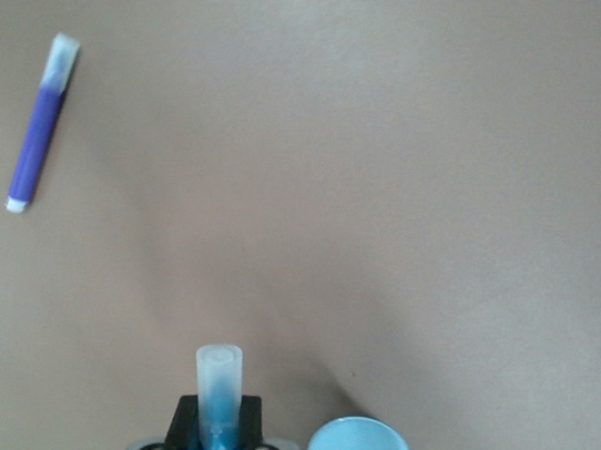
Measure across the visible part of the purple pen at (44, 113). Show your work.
Actual size ≈ 13.6 cm
Edge pixels: (14, 212), (68, 37)
Size in the image = √((68 - 14)² + (212 - 37)²) = 183 px
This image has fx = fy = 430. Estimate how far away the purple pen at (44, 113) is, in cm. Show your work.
Depth = focal length × actual size / size in the image = 430 × 13.6 / 183 = 32.0 cm
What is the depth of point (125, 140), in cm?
31.4
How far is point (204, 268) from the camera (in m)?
0.330
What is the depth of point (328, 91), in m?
0.282
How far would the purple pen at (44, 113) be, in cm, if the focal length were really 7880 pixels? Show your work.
Depth = focal length × actual size / size in the image = 7880 × 13.6 / 183 = 585.6 cm
